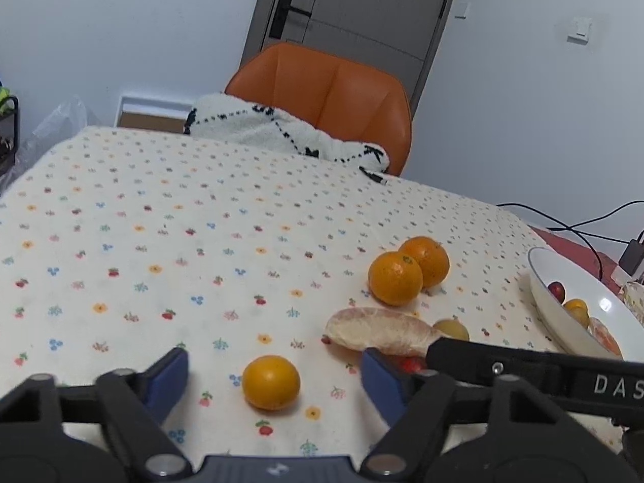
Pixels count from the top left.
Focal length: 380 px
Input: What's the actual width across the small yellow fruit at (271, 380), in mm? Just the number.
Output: 25
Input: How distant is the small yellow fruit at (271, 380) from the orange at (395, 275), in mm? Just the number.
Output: 130
